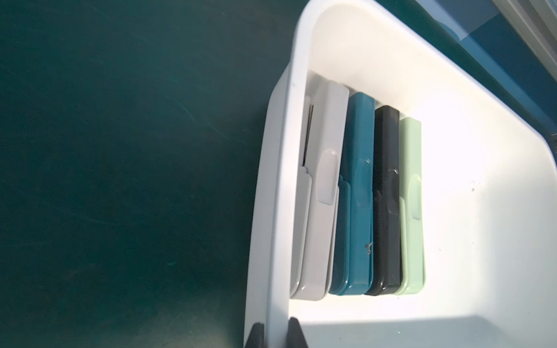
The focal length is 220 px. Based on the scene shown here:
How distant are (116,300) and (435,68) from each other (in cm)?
23.4

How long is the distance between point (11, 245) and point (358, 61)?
20.8 centimetres

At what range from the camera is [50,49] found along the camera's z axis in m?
0.122

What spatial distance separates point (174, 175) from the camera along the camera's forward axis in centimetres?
14.0

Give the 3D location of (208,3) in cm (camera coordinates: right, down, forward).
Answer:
(-5.1, -11.6, 16.9)

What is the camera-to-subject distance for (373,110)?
0.534ft

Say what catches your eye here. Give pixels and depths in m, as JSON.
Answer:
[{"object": "storage box", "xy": [272, 224], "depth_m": 0.084}]

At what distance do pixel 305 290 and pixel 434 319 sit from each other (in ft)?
0.600

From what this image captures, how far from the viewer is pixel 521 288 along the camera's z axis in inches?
9.70

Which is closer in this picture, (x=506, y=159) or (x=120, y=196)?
(x=120, y=196)

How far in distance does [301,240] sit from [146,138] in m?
0.109

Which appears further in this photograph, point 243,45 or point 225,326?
point 243,45

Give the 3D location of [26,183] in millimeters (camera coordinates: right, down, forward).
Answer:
(-125, 4, 108)

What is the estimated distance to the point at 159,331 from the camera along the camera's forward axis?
0.122 m

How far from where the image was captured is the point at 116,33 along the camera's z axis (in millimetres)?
138

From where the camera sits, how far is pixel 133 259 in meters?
0.123

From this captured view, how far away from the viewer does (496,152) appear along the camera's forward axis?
0.823ft

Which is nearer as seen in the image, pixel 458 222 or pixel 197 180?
pixel 197 180
